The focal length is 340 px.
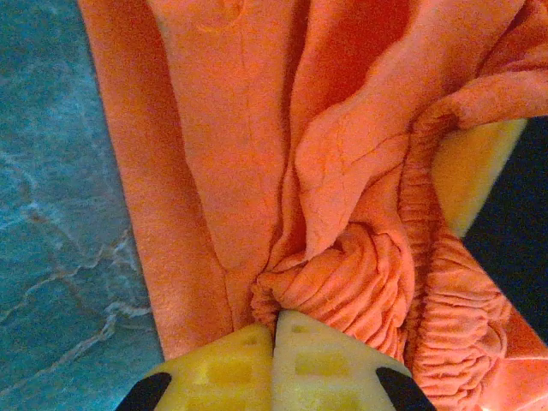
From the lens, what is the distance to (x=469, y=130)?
8.2 cm

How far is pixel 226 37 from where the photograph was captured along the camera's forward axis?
0.063 metres

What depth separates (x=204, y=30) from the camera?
6.1cm

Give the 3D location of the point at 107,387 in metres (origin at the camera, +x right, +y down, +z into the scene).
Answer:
(-0.039, 0.044, 0.080)

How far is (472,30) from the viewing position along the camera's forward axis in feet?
0.287

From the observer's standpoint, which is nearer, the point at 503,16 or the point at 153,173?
the point at 153,173

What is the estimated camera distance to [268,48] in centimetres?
6.8

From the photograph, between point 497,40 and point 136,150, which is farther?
point 497,40

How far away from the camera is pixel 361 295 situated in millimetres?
91

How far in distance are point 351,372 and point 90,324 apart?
55 mm

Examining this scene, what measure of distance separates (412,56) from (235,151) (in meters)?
0.048

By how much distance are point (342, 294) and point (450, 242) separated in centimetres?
3.5

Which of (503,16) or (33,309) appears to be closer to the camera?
(33,309)

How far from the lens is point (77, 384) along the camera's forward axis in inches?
2.97

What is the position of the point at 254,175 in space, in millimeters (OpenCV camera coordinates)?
(-3, -7, 78)

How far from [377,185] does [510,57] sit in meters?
0.051

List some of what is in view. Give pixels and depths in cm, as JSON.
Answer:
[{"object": "orange shorts", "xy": [258, 128], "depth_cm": 7.4}, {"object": "ribbed waistband", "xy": [445, 292], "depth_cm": 9.8}]

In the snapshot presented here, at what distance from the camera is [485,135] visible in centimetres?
7.6
